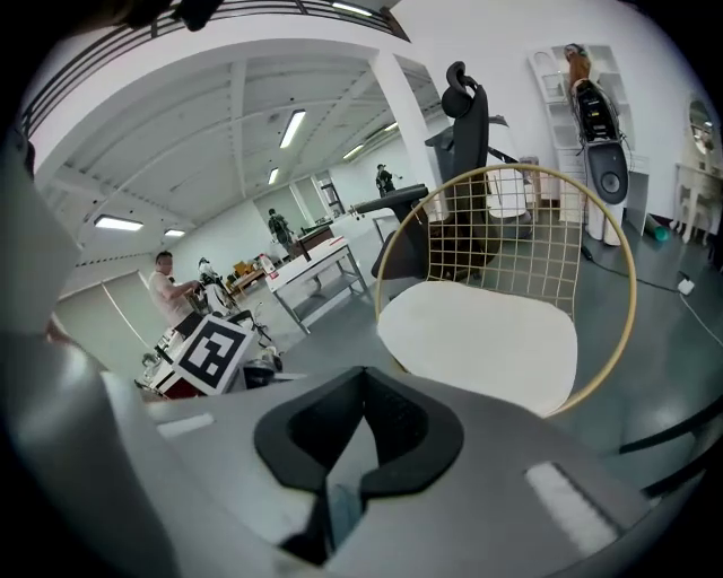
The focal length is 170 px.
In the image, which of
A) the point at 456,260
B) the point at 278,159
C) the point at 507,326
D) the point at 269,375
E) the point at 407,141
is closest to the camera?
the point at 269,375

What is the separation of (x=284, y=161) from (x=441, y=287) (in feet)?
17.356

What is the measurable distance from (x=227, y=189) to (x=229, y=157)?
1.467 m

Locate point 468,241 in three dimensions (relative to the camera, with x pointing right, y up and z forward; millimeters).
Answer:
(287, 120, 420)

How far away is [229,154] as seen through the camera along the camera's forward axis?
86.23 inches

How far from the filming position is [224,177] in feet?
9.201

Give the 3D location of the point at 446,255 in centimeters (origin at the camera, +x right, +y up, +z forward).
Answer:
(23.9, 8.4, 46.1)

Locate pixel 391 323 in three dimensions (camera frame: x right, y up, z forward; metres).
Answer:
(0.062, -0.087, 0.374)

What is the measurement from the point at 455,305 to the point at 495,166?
341 mm

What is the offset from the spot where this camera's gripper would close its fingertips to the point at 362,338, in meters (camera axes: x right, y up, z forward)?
(-0.006, -0.297, 0.977)

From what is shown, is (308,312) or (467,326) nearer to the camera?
(467,326)

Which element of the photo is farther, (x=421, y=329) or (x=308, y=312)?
(x=308, y=312)

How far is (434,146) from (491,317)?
1.526m

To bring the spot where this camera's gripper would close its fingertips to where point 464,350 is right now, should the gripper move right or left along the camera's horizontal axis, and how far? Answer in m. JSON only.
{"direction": "right", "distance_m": 0.183}

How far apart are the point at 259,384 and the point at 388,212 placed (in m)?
1.835

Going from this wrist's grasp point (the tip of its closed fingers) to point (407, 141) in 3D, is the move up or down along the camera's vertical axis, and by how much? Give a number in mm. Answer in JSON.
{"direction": "up", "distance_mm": 1654}

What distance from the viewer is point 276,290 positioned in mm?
1026

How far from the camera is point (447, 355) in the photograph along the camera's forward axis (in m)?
0.265

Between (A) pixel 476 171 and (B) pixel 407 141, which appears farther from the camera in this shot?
(B) pixel 407 141

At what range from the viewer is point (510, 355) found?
0.216 metres

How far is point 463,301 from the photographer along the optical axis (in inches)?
14.28

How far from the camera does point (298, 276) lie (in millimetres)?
1119

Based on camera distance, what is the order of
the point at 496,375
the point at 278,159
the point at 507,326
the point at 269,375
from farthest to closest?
1. the point at 278,159
2. the point at 507,326
3. the point at 496,375
4. the point at 269,375

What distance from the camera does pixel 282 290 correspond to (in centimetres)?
107.3

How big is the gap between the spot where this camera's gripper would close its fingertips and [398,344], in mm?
231

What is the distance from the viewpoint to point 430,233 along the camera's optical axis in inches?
18.22

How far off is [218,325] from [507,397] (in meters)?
0.354
